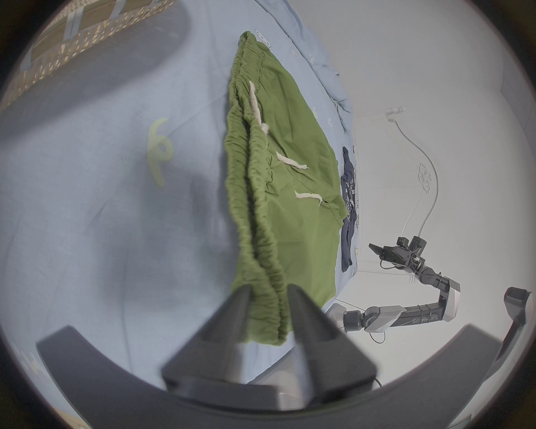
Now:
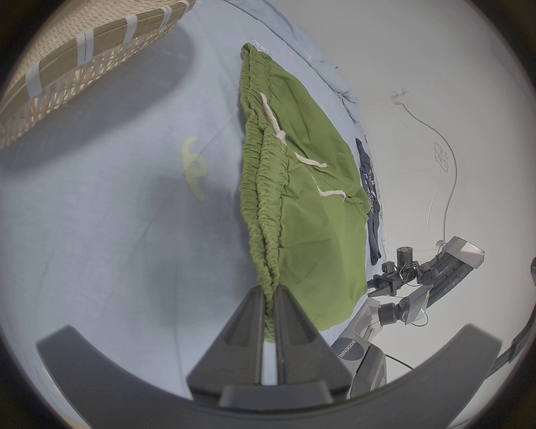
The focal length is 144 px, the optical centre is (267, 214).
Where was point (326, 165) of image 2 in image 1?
[305, 167]
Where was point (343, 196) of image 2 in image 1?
[319, 200]
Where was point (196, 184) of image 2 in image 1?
[158, 168]
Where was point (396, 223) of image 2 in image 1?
[371, 234]
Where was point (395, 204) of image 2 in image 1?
[372, 216]
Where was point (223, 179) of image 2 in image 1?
[188, 166]
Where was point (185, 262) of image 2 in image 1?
[137, 249]
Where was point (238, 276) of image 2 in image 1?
[193, 270]
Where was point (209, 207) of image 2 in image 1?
[168, 193]
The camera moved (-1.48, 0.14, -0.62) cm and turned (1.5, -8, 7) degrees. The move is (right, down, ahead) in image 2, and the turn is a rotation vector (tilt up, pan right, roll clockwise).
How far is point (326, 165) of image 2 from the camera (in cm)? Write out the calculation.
In image 1: (305, 167)
Lens distortion: small
With the camera's turn undone = (305, 167) rotated by (-1.5, 8, -7) degrees = (321, 163)
Disparity in x = 321 − 326 = -5 px, too small to triangulate
Depth ≈ 25.1 cm
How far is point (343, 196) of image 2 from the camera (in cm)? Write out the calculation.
In image 1: (319, 200)
Lens distortion: too large to triangulate
Depth ≈ 26.9 cm
